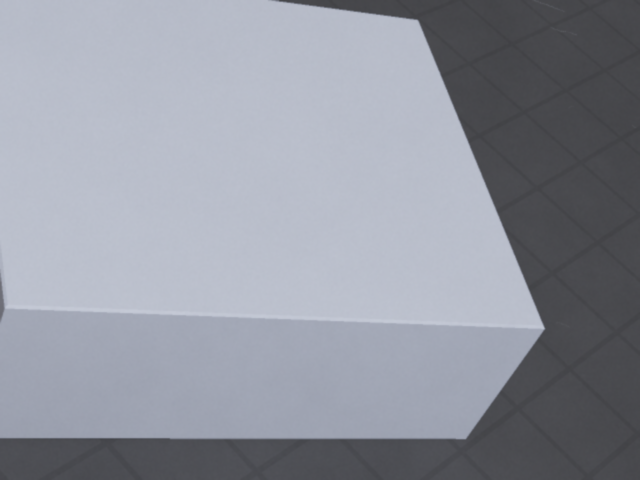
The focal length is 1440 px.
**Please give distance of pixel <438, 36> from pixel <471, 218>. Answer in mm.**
219 millimeters

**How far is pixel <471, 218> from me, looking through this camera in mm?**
524 millimeters

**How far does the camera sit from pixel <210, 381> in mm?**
477 millimeters

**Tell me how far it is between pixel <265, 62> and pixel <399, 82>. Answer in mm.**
56 millimeters

